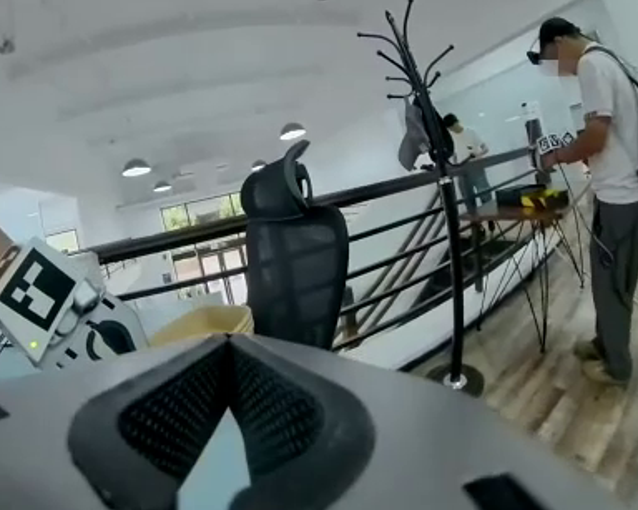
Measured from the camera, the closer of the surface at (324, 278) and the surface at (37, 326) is the surface at (37, 326).
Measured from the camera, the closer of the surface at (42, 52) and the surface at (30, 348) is the surface at (30, 348).
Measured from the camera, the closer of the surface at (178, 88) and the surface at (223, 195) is the surface at (178, 88).
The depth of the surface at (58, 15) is 33.5 inches.
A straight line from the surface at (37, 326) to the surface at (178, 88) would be 170.4 inches long.
